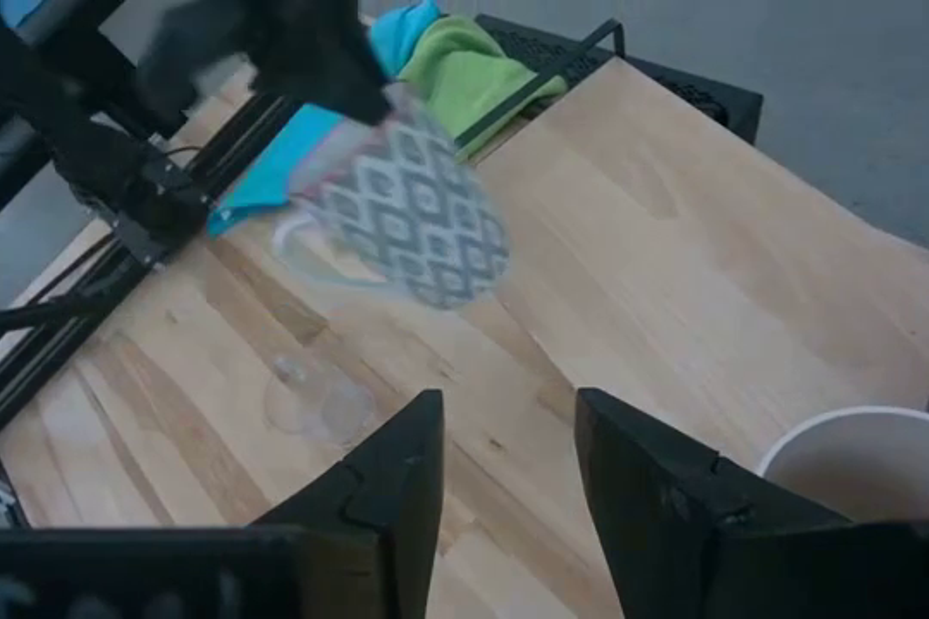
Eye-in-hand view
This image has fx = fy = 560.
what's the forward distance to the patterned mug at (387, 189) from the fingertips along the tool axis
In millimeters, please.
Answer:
157 millimeters.
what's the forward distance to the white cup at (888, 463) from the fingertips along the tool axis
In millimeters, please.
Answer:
72 millimeters.
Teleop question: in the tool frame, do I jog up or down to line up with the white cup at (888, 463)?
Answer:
Down.
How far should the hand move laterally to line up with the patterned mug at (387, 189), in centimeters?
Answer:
Left by 4.1 centimeters.
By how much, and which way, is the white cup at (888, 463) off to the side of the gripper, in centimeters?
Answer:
Right by 14.4 centimeters.
